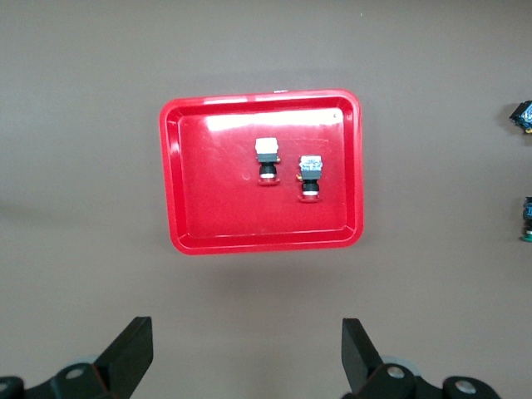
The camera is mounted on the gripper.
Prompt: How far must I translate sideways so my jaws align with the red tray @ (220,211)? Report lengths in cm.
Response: left: 7.6 cm

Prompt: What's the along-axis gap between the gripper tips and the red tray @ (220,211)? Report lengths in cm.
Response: 41.5 cm

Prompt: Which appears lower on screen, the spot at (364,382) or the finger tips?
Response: the spot at (364,382)

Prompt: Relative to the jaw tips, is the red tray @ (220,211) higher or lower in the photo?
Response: higher

